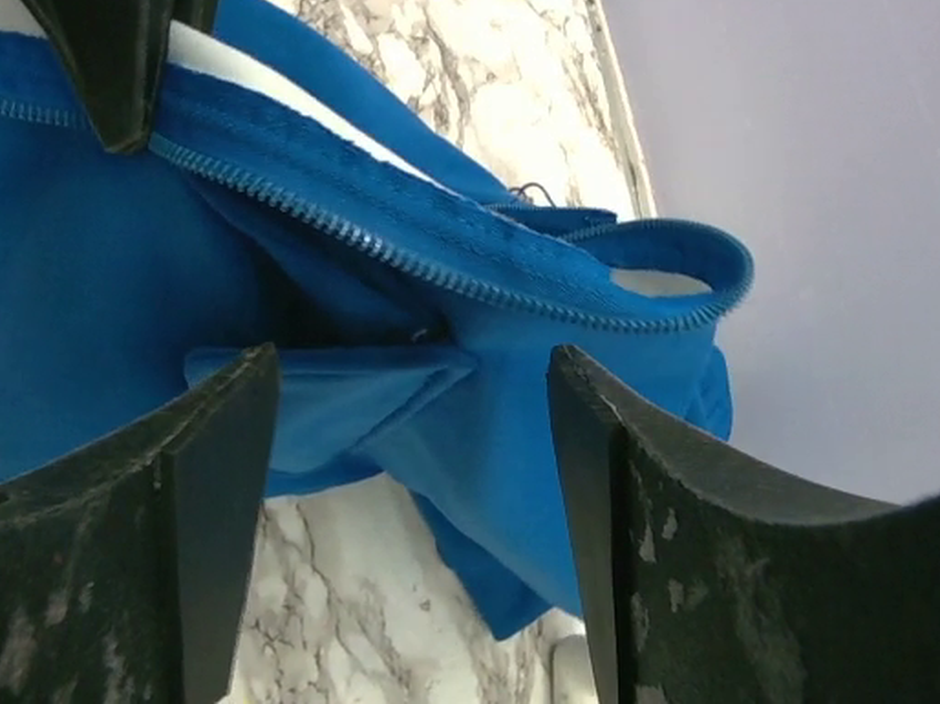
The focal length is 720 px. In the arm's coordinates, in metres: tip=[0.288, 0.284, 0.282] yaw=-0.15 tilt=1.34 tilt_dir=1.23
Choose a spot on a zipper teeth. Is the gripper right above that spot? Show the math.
Zipper teeth: pixel (187, 160)
Going straight down, the gripper lands at: (93, 487)
Offset right in the picture ≈ -0.047 m (measured parallel to the ground, though from here the point appears right of the landing spot)
Offset up in the picture ≈ 0.038 m
Picture right, in the arm's axes = (cos(yaw), sin(yaw)) = (cos(-0.15), sin(-0.15)) = (0.989, -0.149)
Picture up, in the arm's axes = (-sin(yaw), cos(yaw)) = (0.149, 0.989)
Move = offset right × picture right + offset up × picture up = -0.047 × (0.989, -0.149) + 0.038 × (0.149, 0.989) = (-0.041, 0.045) m
Goal = tip + move = (0.288, 0.284) + (-0.041, 0.045) = (0.247, 0.329) m
Distance to move = √((-0.041)² + 0.045²) = 0.061 m
Lined up (within 0.02 m)? 0.061 ≥ 0.02, so no
